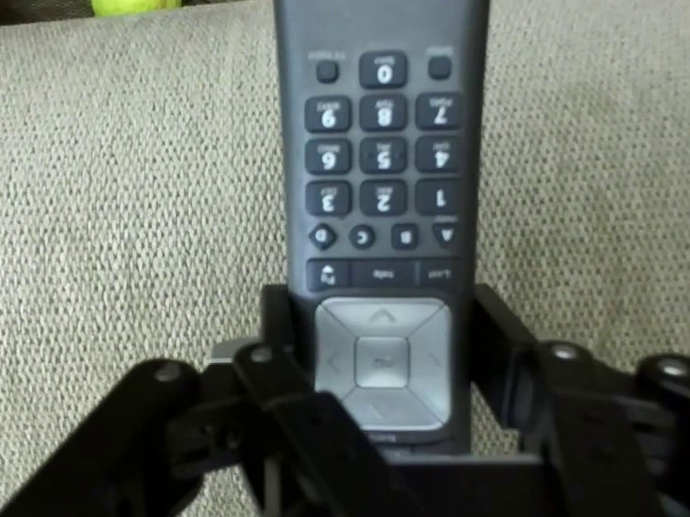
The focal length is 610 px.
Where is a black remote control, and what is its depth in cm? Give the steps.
Pixel: (380, 27)
Endpoints: (285, 201), (476, 210)
Apparent size = sqrt((476 - 285)^2 + (210 - 201)^2) = 191 px
Physical size: about 4.6 cm
Depth = focal length * physical size / apparent size = 610 * 4.6 / 191 = 14.7 cm
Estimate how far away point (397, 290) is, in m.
0.152
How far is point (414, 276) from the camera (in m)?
0.151
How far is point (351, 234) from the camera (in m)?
0.150
